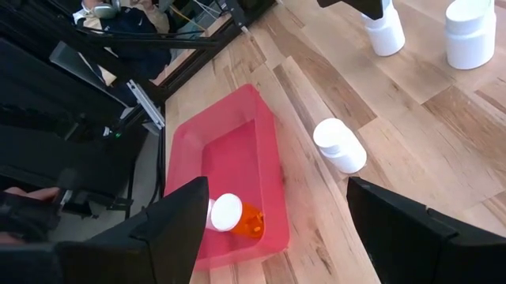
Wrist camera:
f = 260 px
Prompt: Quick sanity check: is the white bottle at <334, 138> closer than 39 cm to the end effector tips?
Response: Yes

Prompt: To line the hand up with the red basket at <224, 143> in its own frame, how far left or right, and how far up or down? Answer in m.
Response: 0.074 m to the left / 0.117 m down

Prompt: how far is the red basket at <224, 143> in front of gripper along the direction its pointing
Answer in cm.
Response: 36.0 cm

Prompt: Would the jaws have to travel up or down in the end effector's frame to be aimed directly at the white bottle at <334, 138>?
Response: Down

